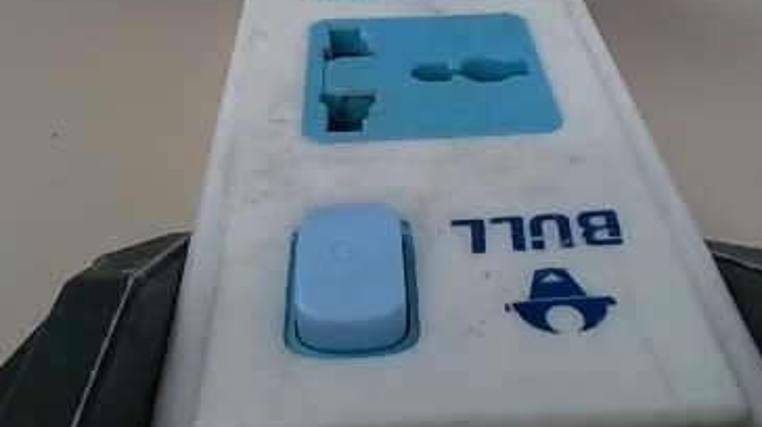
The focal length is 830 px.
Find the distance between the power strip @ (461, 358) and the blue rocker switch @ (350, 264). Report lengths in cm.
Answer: ~1.3 centimeters
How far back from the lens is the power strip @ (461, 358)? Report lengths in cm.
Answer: ~7.1 centimeters
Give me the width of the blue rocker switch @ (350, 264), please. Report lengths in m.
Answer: ~0.010 meters
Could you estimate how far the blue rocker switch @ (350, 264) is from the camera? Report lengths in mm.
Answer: ~76 millimeters
